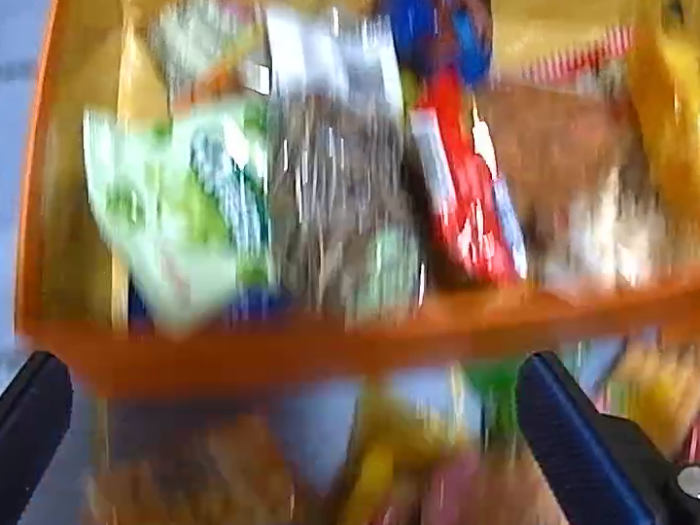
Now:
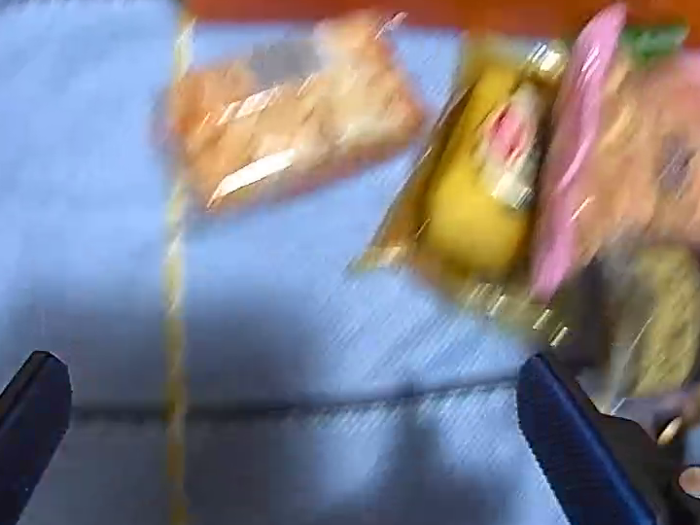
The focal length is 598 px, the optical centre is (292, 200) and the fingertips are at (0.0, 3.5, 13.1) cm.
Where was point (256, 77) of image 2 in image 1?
[160, 492]
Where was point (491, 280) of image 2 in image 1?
out of view
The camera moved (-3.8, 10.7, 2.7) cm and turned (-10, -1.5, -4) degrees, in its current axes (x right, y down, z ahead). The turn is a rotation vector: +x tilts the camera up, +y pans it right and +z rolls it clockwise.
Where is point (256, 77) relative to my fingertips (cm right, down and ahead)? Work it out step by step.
Same point in image 1: (160, 492)
Lens distortion: too large to triangulate
Depth by eye ≈ 19.0 cm
Right of the camera = (x − centre x) × depth ÷ focal length = (256 − 292) × 19.0 ÷ 598 = -1.1 cm
Down from the camera = (y − centre y) × depth ÷ focal length = (77 − 200) × 19.0 ÷ 598 = -3.9 cm
Offset = (right, down, depth) − fingertips = (-1.1, -3.9, 19.0) − (0.0, 3.5, 13.1) = (-1.1, -7.4, 5.9) cm
Is that point where the fingertips would close? no
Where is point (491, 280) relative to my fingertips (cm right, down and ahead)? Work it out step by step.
Same point in image 1: out of view, so can't triangulate
Depth by eye ≈ 18.9 cm
Right of the camera ≈ 6.6 cm
Down from the camera ≈ 2.6 cm
Offset = (right, down, depth) − fingertips = (6.6, 2.6, 18.9) − (0.0, 3.5, 13.1) = (6.6, -0.9, 5.8) cm
Is that point where the fingertips would close? no
